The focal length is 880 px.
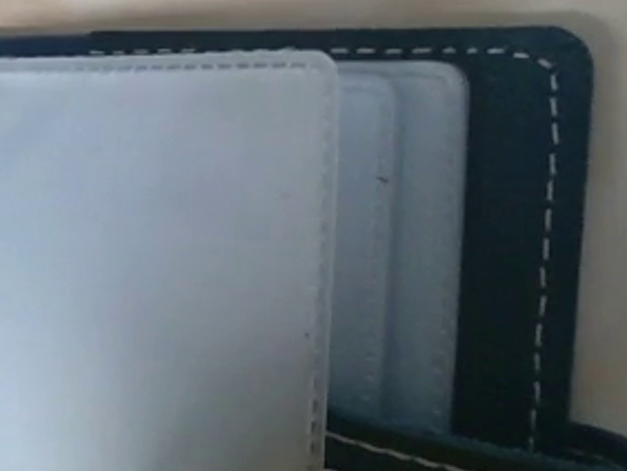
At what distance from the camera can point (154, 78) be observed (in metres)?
0.09

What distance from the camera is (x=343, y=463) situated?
86 millimetres

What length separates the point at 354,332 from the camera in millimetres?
90

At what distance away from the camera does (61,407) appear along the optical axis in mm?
96

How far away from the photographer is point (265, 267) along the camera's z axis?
3.36 inches

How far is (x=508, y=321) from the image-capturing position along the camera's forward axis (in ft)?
0.31

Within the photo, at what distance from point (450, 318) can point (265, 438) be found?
0.02 m

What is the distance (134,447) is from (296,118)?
39 millimetres

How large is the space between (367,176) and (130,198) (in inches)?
0.97

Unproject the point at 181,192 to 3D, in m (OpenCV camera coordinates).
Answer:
(-0.014, -0.004, 0.088)

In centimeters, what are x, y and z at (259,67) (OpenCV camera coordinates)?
(-0.6, -1.7, 8.7)

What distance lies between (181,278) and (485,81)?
0.124 ft

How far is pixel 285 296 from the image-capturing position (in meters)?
0.09

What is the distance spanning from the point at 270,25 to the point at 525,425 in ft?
0.18

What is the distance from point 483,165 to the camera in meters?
0.10

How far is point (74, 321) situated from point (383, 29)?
0.154ft

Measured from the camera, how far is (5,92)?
3.88 inches

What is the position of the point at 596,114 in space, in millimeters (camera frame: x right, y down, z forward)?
(29, -13, 96)
